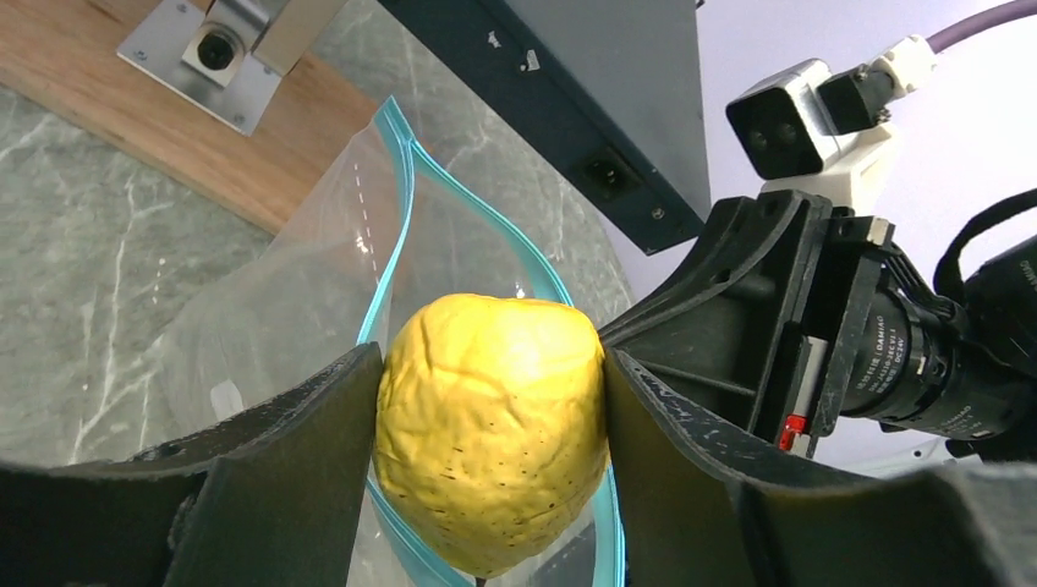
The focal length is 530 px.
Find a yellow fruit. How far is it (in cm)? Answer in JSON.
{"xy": [490, 446], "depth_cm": 11.6}
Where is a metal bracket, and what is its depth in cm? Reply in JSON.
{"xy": [221, 51], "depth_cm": 39.1}
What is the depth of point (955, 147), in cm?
64.4
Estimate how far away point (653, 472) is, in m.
0.10
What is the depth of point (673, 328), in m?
0.19
